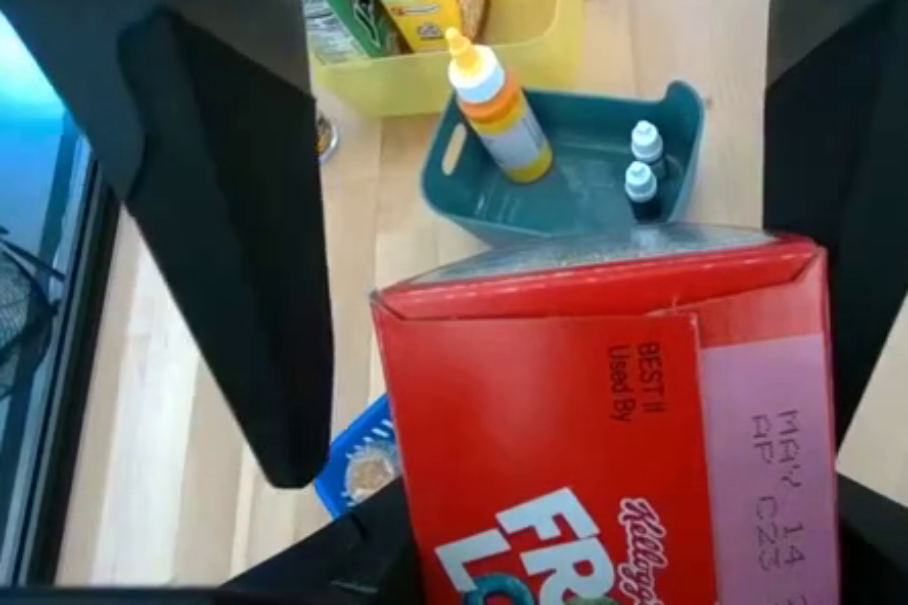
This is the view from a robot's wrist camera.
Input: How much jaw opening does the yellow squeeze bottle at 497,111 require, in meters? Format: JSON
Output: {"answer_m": 0.035}
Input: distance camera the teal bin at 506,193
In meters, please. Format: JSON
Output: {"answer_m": 0.438}
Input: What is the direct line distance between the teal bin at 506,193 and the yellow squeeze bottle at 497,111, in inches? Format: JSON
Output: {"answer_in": 2.9}
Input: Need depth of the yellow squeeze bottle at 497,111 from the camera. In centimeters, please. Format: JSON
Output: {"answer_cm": 36.9}
